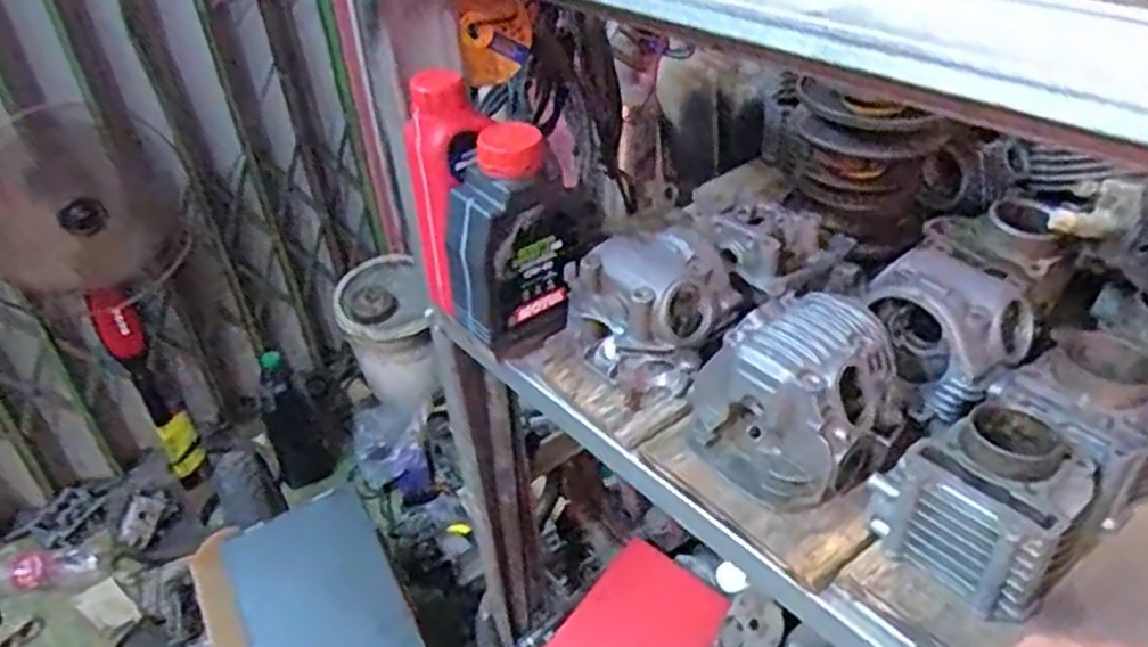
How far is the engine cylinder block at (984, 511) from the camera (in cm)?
55.3
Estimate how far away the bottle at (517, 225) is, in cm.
72.7
